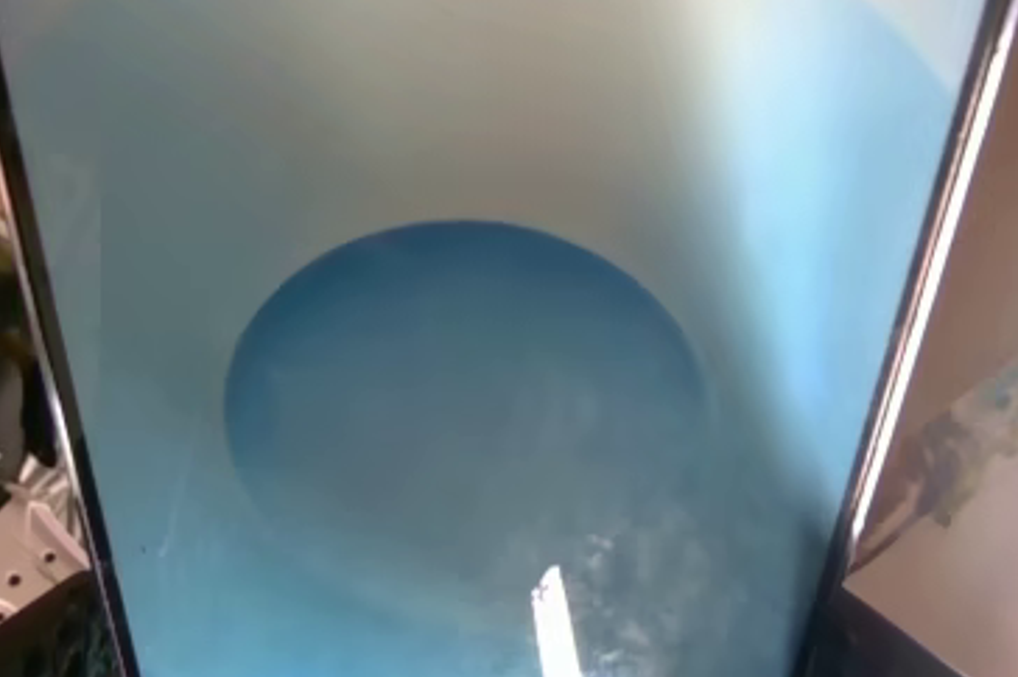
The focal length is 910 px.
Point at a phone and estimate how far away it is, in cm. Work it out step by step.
Location: (488, 113)
Endpoints: (34, 311), (924, 311)
Size in the image = 924 - 34 = 890 px
Real size ≈ 7.5 cm
Depth = focal length * real size / size in the image = 910 * 7.5 / 890 = 7.7 cm
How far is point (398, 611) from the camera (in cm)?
9.2
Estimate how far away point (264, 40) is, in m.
0.069
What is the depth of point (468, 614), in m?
0.092
